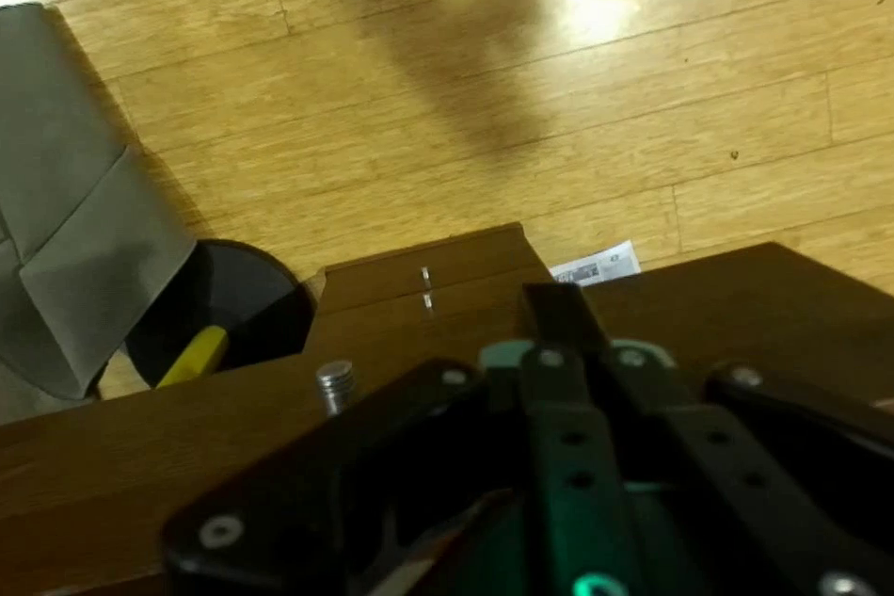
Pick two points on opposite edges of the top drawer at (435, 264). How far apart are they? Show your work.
Physical size: about 34.6 cm
Edges: (324, 289), (528, 244)
Apparent size = sqrt((528 - 324)^2 + (289 - 244)^2) = 209 px
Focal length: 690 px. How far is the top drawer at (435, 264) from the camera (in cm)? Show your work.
Depth = focal length * physical size / apparent size = 690 * 34.6 / 209 = 114.2 cm
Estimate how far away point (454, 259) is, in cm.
115.3
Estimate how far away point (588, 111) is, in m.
1.221
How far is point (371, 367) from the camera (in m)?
0.252
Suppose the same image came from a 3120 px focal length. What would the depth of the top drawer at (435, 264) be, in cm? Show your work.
Depth = focal length * physical size / apparent size = 3120 * 34.6 / 209 = 516.5 cm
